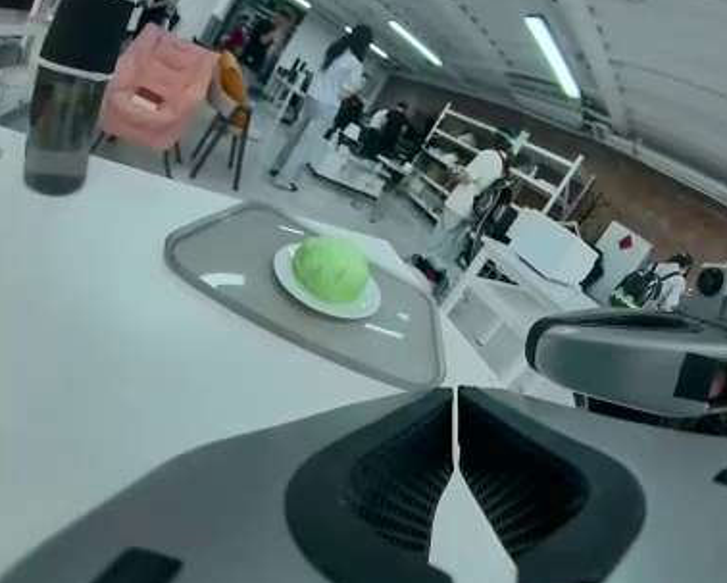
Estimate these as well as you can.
Q1. Which is more close to camera, point 197,331 or the cabbage?
A1. Point 197,331

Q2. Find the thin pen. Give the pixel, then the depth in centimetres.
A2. Can't see any thin pen

